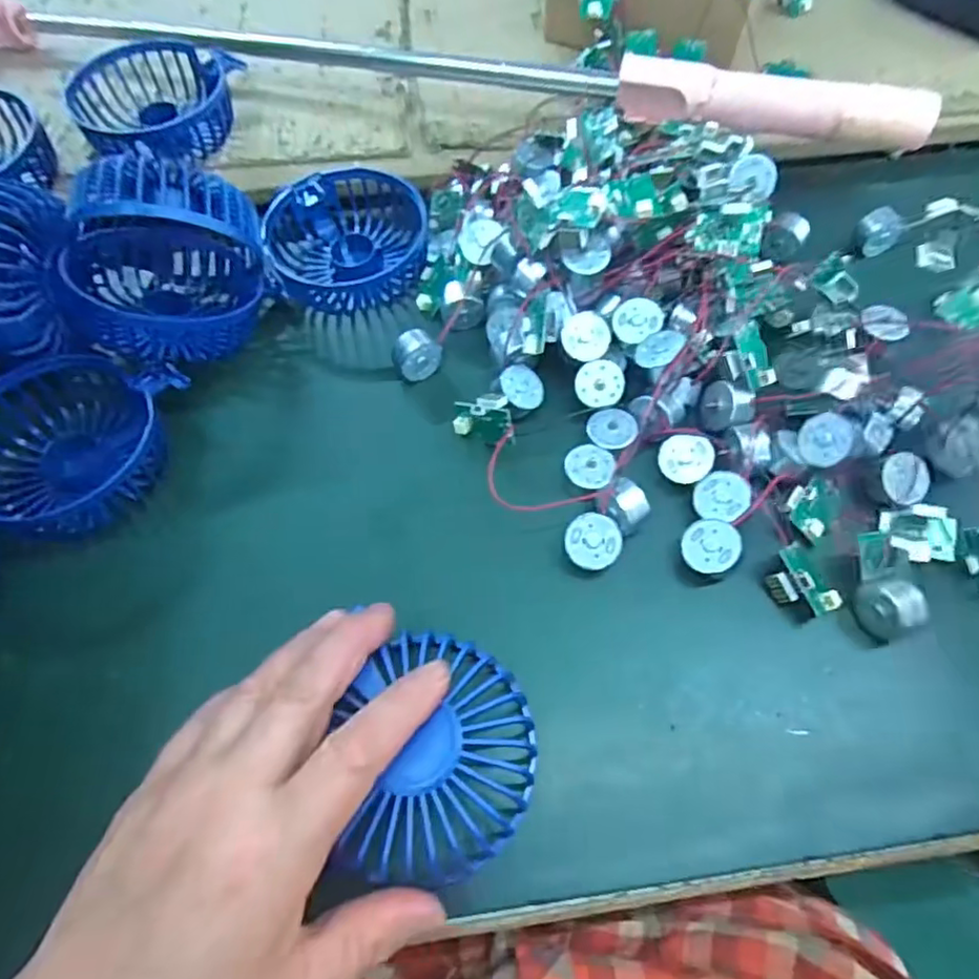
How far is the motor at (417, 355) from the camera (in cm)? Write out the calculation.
Edge pixels: (416, 328), (416, 383)
Actual span ≈ 2.9 cm
Span in pixels = 383 − 328 = 55 px
Focal length ≈ 640 px
Distance = focal length × actual span / span in pixels = 640 × 2.9 / 55 = 33.7 cm
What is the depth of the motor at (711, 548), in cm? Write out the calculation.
Edge pixels: (680, 548), (742, 548)
Actual span ≈ 2.7 cm
Span in pixels = 742 − 680 = 62 px
Distance = focal length × actual span / span in pixels = 640 × 2.7 / 62 = 27.9 cm
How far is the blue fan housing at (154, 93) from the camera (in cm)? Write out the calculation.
Edge pixels: (65, 93), (232, 103)
Actual span ≈ 10.3 cm
Span in pixels = √((232 − 65)² + (103 − 93)²) = 167 px
Distance = focal length × actual span / span in pixels = 640 × 10.3 / 167 = 39.5 cm
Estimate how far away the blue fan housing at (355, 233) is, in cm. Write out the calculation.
Edge pixels: (262, 239), (427, 239)
Actual span ≈ 9.6 cm
Span in pixels = 427 − 262 = 165 px
Distance = focal length × actual span / span in pixels = 640 × 9.6 / 165 = 37.2 cm
